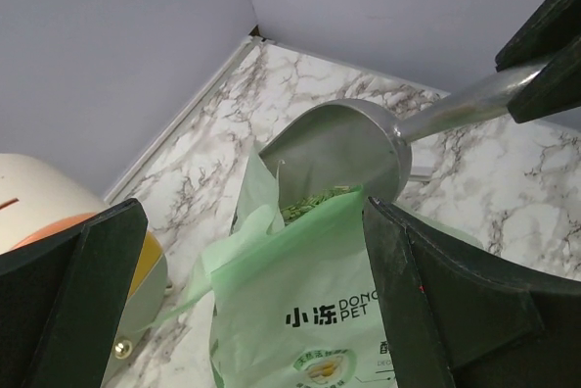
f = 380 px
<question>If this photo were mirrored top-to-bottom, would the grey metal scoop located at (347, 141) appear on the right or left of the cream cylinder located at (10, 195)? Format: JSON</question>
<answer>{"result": "right"}</answer>
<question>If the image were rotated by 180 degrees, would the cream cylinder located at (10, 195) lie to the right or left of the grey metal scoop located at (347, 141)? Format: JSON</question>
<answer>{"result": "right"}</answer>
